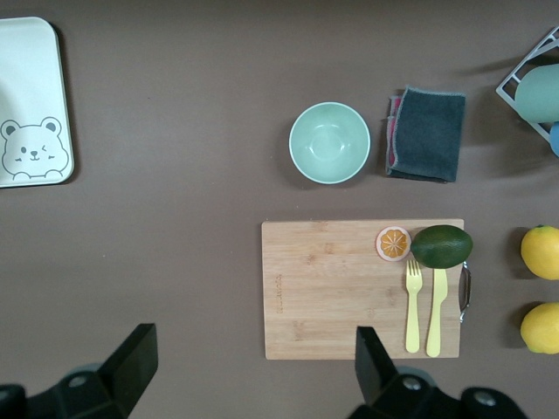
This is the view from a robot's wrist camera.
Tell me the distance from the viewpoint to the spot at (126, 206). The camera is 57.7 centimeters from the spot at (126, 206).
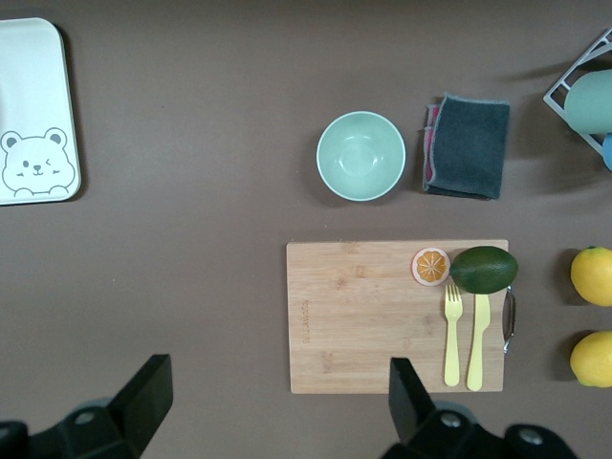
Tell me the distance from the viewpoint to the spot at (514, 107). The camera is 53.7 centimeters from the spot at (514, 107).
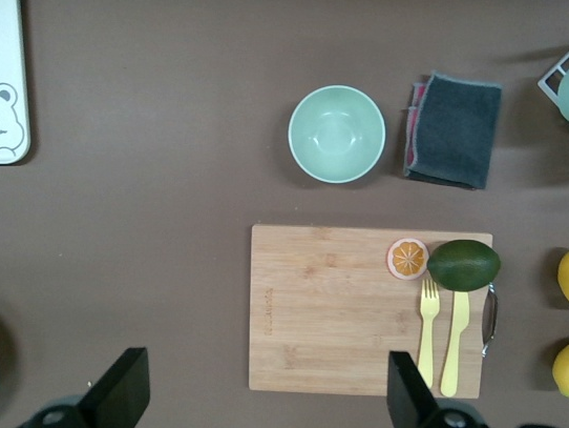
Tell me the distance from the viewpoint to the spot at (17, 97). The camera is 57.3 centimeters from the spot at (17, 97).
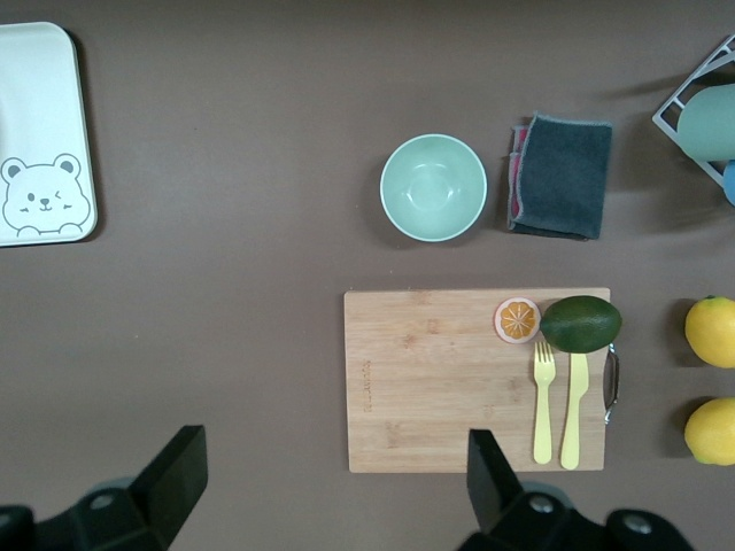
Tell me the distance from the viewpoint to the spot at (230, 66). The camera is 54.7 centimeters from the spot at (230, 66).
